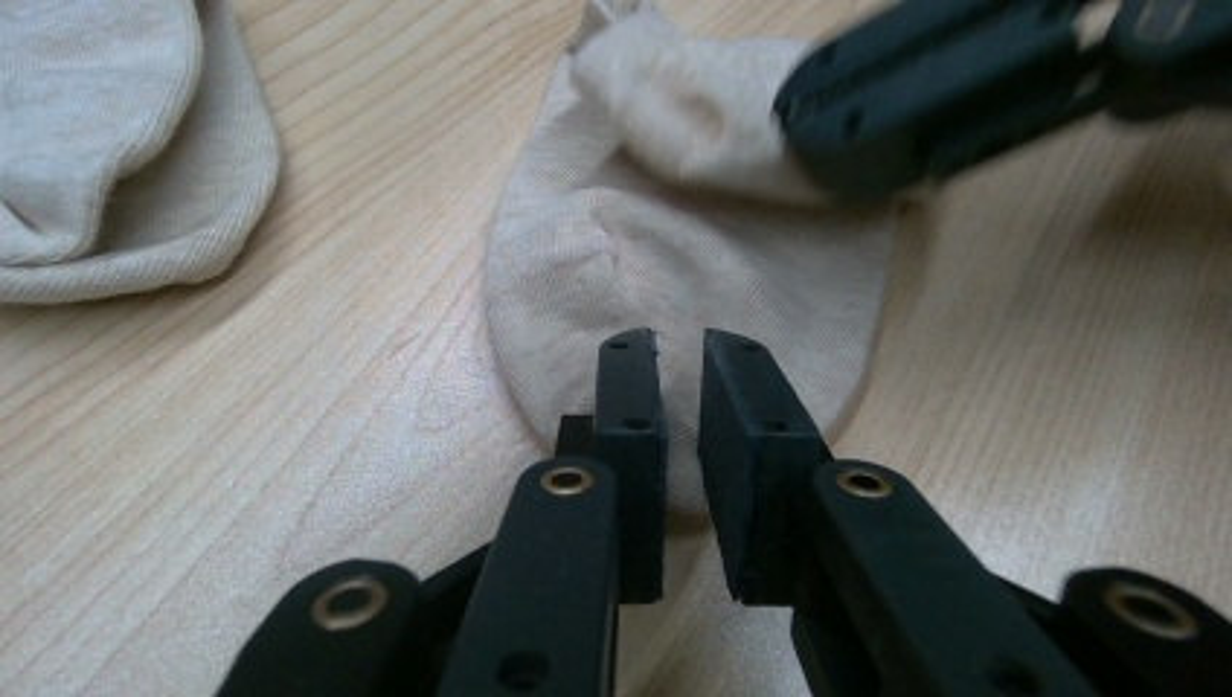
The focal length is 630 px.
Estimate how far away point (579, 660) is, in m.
0.046
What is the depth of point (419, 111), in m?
0.149
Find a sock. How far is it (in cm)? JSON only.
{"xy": [655, 233], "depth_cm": 11.7}
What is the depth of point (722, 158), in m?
0.106
